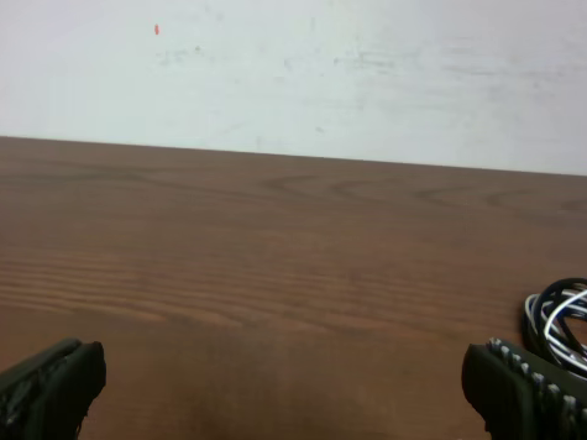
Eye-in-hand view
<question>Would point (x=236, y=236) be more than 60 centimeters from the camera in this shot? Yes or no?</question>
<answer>no</answer>
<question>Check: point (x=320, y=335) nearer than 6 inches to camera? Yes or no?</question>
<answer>no</answer>
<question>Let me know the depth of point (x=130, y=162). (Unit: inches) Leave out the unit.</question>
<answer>22.0</answer>
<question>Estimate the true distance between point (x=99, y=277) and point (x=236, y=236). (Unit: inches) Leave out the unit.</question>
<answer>5.4</answer>
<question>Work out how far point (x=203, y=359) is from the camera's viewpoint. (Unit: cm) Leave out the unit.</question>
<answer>29.0</answer>
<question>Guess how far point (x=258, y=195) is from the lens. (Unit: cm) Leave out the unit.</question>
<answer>50.4</answer>
